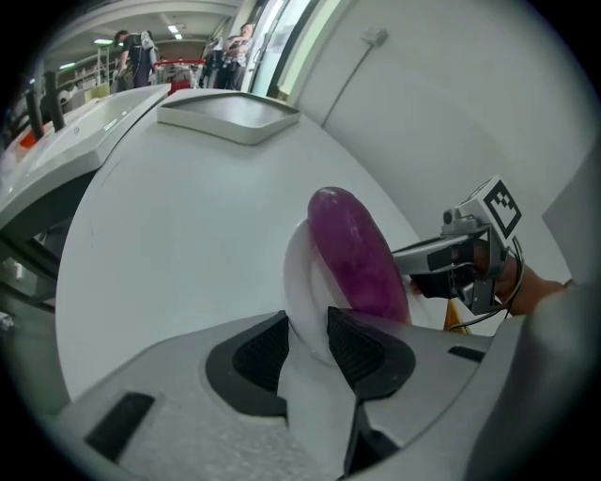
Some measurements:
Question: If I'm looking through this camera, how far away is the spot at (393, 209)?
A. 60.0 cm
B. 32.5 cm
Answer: B

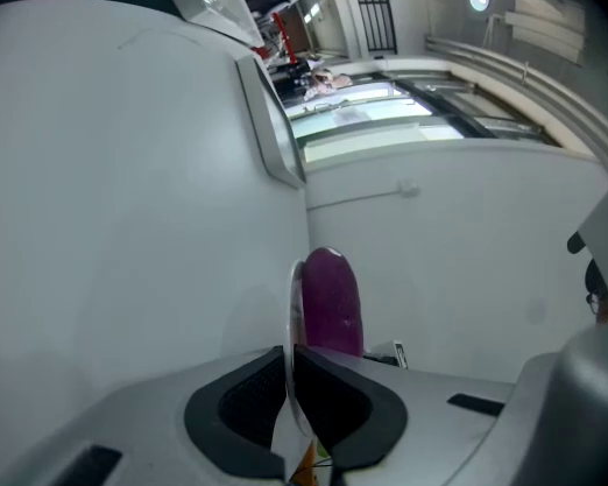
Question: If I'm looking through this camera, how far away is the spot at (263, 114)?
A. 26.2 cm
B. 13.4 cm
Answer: A

